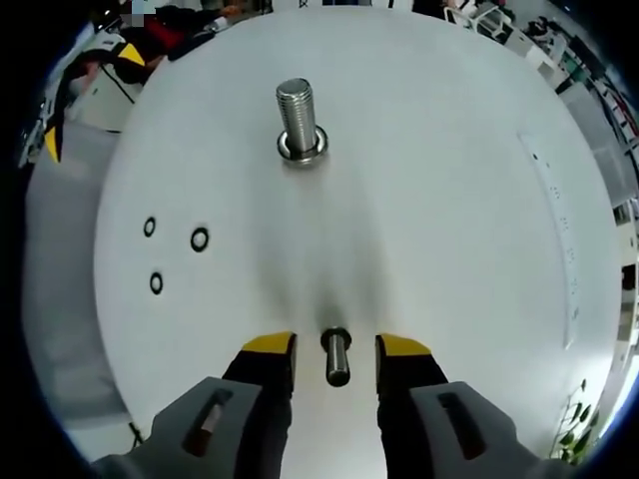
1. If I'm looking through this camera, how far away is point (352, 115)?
About 0.16 meters
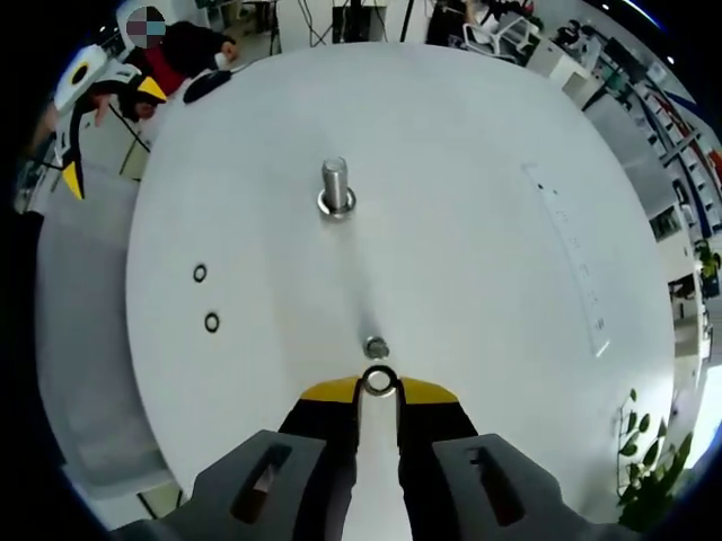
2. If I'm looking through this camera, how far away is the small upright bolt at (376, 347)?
About 0.19 meters
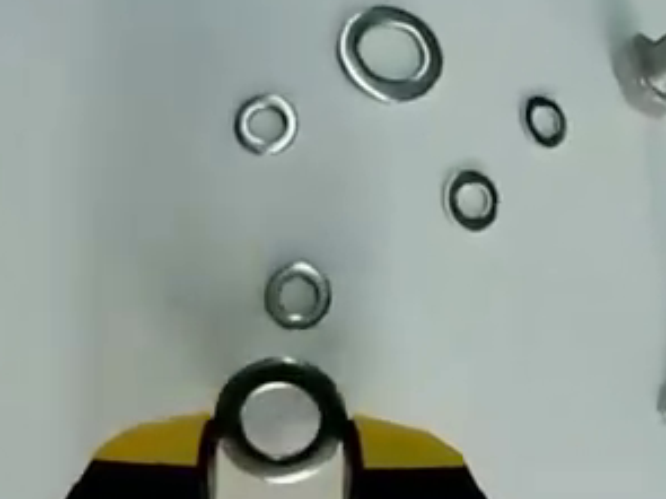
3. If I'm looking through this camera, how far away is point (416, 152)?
About 0.14 meters
